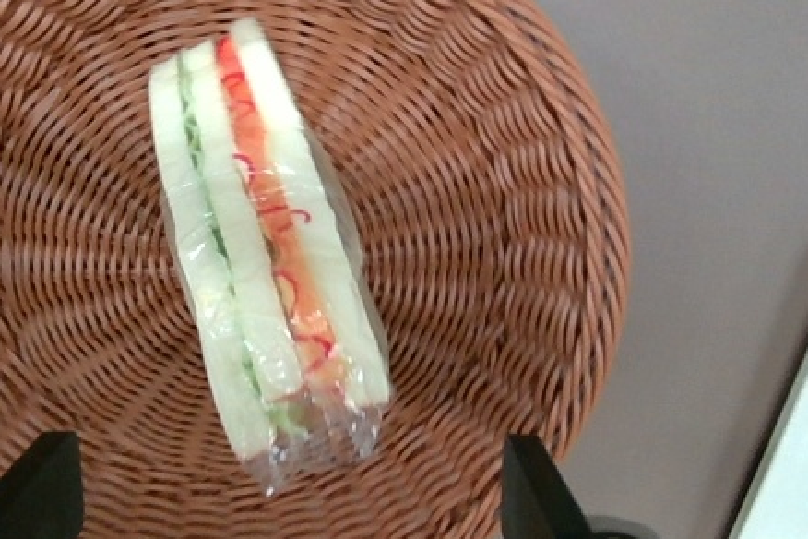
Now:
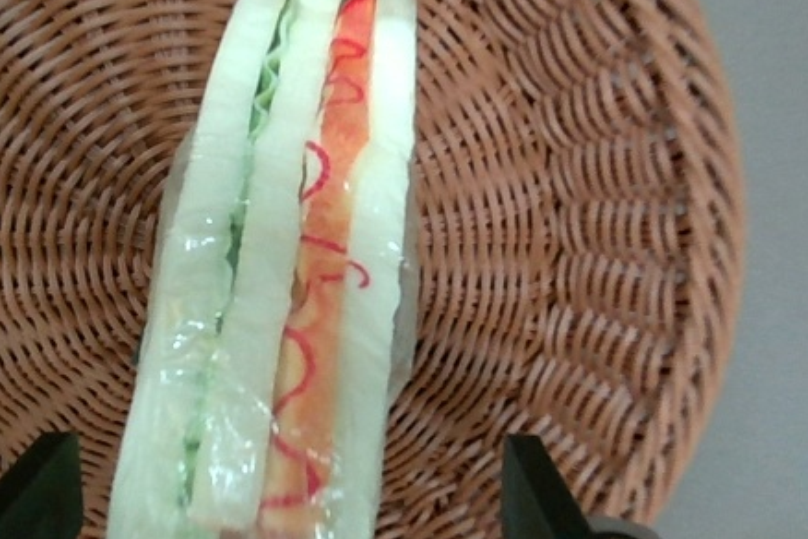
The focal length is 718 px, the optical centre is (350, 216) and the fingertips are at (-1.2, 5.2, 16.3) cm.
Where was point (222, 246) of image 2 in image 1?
[211, 245]
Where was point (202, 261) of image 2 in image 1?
[203, 260]
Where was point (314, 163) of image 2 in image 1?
[242, 165]
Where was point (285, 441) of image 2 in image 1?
[298, 333]
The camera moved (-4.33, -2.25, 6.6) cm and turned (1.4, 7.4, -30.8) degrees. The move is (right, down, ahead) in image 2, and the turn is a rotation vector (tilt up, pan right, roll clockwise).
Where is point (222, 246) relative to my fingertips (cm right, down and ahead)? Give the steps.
Same point in image 1: (211, 245)
Lens distortion: small
Without the rotation = (211, 245) rotated by (-1.4, -7.4, 30.8) degrees = (117, 160)
Parallax in x = 117 - 222 = -105 px
Pixels from centre = 117 - 350 = -233 px
Depth = (focal length * move right - pixels from centre * move ahead) / parallax = (718 * (-4.33) - (-233) * 6.6) / (-105) = (-3108.94 - (-1537.8)) / (-105) = -1571.14 / (-105) = 15.0 cm
Right of the camera = (x - centre x) * depth / focal length = (222 - 350) * 15.0 / 718 = -2.7 cm
Down from the camera = (y - centre y) * depth / focal length = (246 - 216) * 15.0 / 718 = 0.6 cm
From the fingertips = (right, down, depth) - fingertips = (-2.7, 0.6, 15.0) - (-1.2, 5.2, 16.3) = (-1.5, -4.6, -1.3) cm
Between the fingers? no
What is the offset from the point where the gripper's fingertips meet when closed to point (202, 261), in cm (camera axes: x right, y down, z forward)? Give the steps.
Same point in image 1: (203, 260)
Lens distortion: small
Without the rotation = (203, 260) rotated by (-1.4, -7.4, 30.8) degrees = (101, 169)
Parallax in x = 101 - 202 = -101 px
Pixels from centre = 101 - 350 = -249 px
Depth = (focal length * move right - pixels from centre * move ahead) / parallax = (718 * (-4.33) - (-249) * 6.6) / (-101) = (-3108.94 - (-1643.4)) / (-101) = -1465.54 / (-101) = 14.5 cm
Right of the camera = (x - centre x) * depth / focal length = (202 - 350) * 14.5 / 718 = -3.0 cm
Down from the camera = (y - centre y) * depth / focal length = (261 - 216) * 14.5 / 718 = 0.9 cm
From the fingertips = (right, down, depth) - fingertips = (-3.0, 0.9, 14.5) - (-1.2, 5.2, 16.3) = (-1.8, -4.3, -1.8) cm
Between the fingers? no
